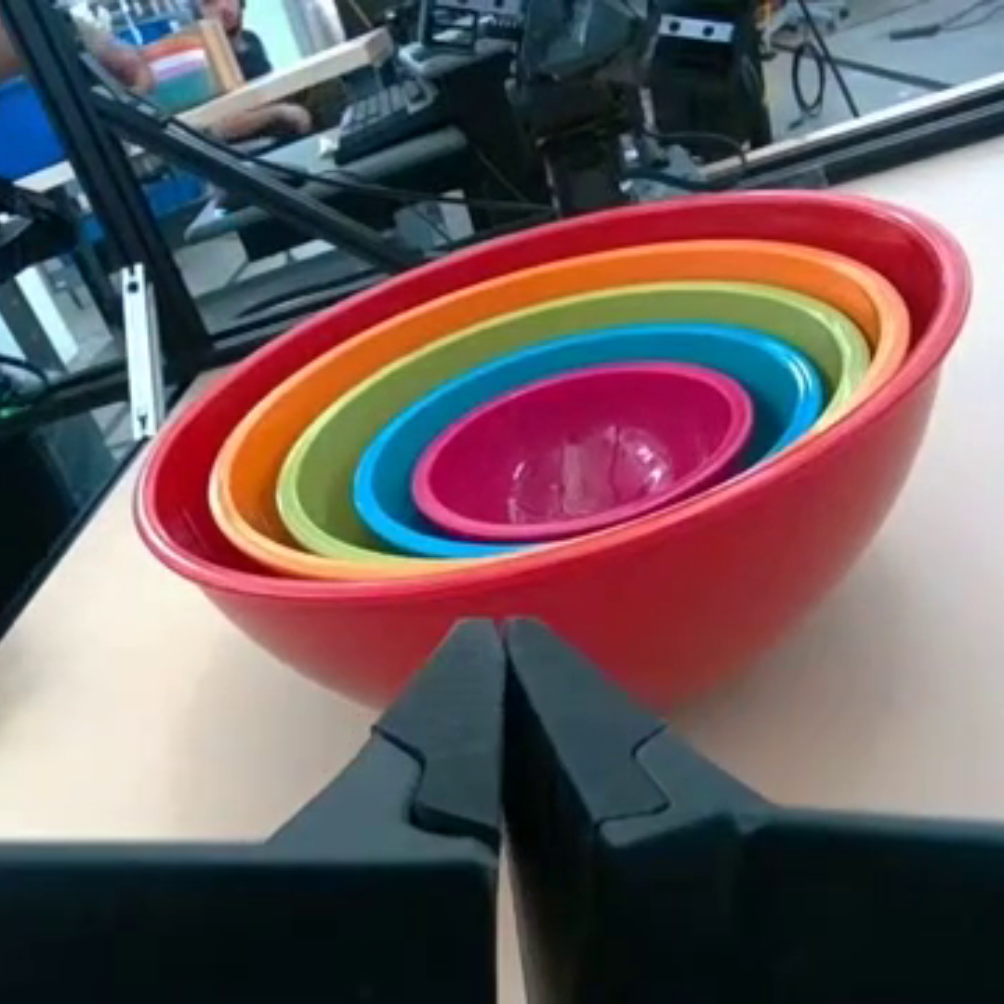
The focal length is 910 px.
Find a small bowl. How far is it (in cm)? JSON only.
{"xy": [609, 442], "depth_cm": 31.5}
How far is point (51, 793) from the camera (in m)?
0.371
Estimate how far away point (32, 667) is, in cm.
46.7
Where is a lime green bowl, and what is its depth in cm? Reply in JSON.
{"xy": [316, 506], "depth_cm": 29.6}
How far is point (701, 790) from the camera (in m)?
0.063
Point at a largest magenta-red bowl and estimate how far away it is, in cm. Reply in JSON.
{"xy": [681, 589], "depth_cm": 18.9}
